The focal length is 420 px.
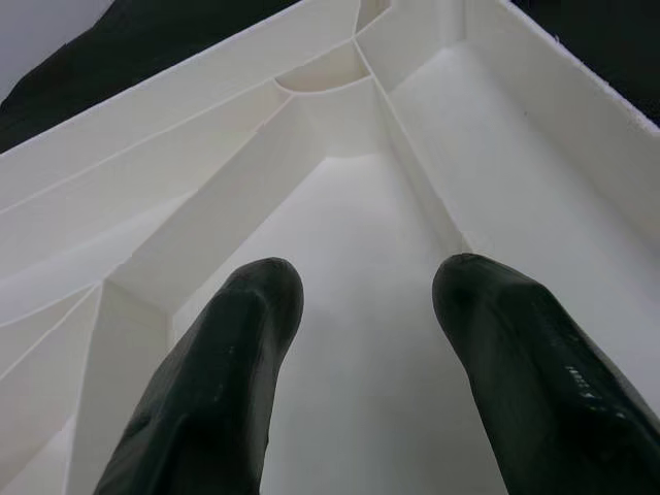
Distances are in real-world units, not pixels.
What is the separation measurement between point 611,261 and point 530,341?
0.252 ft

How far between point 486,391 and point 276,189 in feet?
0.422

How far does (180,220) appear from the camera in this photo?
170 mm

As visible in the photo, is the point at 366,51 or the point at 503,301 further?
the point at 366,51

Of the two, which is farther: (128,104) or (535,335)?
(128,104)

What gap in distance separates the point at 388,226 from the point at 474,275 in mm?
75

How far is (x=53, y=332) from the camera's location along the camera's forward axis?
0.465 ft

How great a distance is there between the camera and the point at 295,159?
7.17 inches

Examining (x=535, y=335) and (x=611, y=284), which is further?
(x=611, y=284)

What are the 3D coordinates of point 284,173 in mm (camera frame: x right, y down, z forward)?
(-22, -32, 182)

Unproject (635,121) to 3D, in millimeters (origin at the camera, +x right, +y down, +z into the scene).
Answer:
(76, -32, 105)

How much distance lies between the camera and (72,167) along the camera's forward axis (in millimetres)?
206

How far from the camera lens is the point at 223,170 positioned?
16.6cm

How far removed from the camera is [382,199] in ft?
0.544

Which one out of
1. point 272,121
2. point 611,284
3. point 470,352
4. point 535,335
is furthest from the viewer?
point 272,121

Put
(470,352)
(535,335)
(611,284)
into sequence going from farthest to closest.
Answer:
1. (611,284)
2. (470,352)
3. (535,335)

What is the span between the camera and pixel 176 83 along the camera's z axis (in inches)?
7.49

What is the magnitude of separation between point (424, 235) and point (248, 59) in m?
0.114

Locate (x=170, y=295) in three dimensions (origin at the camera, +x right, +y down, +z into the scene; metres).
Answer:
(-0.069, 0.021, 0.175)

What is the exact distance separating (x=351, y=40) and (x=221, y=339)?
15.5 cm

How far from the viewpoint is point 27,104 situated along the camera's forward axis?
0.335 meters

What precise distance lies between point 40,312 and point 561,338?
179 mm

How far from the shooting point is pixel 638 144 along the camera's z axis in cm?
10.7
